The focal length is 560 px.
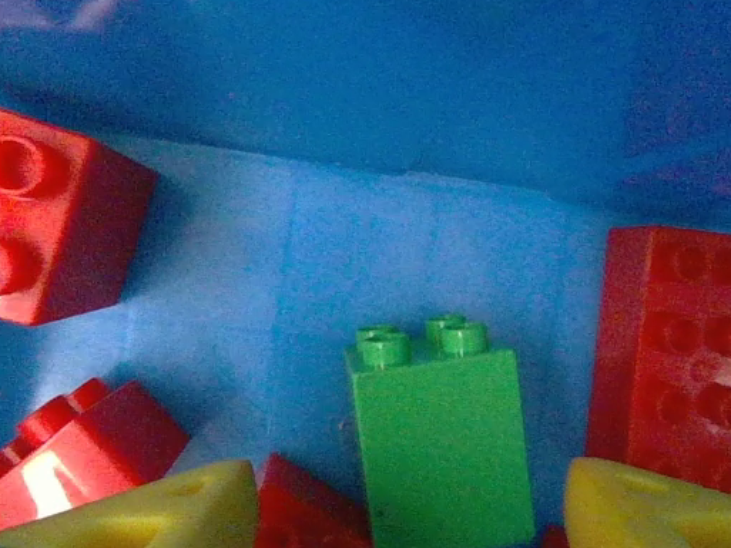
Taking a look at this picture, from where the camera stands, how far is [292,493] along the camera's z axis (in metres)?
0.112

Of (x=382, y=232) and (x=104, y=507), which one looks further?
(x=382, y=232)

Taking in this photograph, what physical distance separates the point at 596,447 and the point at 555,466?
1.3cm

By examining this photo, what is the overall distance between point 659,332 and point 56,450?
122mm

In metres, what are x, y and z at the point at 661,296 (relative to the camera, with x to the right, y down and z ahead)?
(0.065, 0.005, 0.118)

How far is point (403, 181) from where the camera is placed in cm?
13.7

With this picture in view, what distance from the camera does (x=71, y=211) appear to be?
9.8 cm

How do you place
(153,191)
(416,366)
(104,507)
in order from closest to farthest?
(104,507), (416,366), (153,191)

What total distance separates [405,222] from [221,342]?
0.053m

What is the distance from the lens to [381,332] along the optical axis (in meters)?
0.117

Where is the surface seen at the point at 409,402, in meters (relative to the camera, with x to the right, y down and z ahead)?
(0.008, 0.023, 0.101)

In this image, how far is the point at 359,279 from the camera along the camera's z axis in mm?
137

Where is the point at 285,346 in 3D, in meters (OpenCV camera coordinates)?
(-0.019, 0.018, 0.136)

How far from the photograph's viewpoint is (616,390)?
12.6cm

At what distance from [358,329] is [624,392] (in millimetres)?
62

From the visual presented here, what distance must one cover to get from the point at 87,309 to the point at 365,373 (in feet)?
0.195

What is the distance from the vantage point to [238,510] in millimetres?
85

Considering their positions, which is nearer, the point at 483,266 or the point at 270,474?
the point at 270,474

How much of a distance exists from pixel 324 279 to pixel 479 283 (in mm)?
39

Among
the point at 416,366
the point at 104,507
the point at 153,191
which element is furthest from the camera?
the point at 153,191

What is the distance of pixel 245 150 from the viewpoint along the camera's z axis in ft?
0.426

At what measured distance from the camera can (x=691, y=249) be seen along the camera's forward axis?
0.389ft

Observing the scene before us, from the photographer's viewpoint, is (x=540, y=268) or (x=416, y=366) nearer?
(x=416, y=366)
